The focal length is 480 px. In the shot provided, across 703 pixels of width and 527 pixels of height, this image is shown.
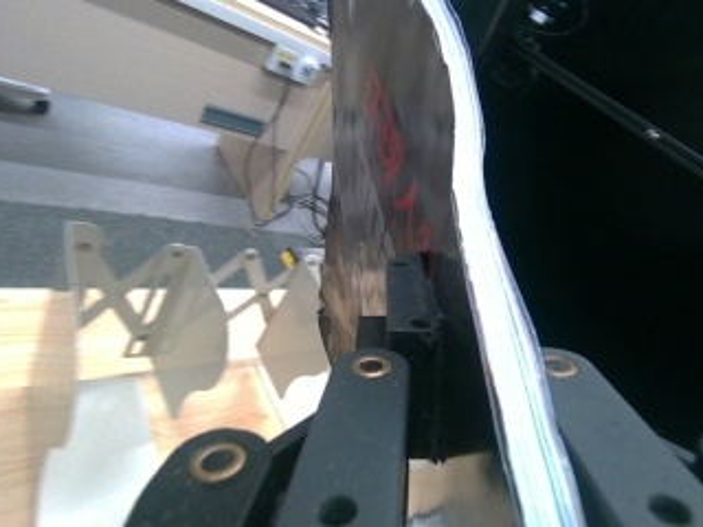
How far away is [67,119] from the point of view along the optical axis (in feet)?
6.054

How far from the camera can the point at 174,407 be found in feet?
1.383

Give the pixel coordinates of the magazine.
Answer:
(438, 187)

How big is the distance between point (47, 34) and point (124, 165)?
1.965ft

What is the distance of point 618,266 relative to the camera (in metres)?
1.226

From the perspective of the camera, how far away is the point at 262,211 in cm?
200.2

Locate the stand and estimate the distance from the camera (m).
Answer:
(179,319), 0.420 m

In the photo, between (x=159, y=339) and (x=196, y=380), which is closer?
(x=196, y=380)

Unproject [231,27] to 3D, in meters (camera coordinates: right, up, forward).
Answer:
(-0.347, 0.690, 1.417)

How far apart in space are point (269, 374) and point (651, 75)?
1.281m

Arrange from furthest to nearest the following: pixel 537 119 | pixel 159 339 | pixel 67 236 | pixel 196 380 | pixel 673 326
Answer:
pixel 537 119
pixel 673 326
pixel 159 339
pixel 196 380
pixel 67 236

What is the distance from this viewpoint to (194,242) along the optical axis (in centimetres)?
166.0

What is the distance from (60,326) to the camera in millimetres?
305

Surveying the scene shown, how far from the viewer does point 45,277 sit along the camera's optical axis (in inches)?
49.77

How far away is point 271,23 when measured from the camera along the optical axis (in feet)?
4.786

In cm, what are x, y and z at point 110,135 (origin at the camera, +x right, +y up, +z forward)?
(-92.6, 49.8, 191.1)

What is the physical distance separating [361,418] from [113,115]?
228.7 cm

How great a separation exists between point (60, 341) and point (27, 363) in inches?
6.54

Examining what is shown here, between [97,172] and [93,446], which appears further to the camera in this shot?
[97,172]
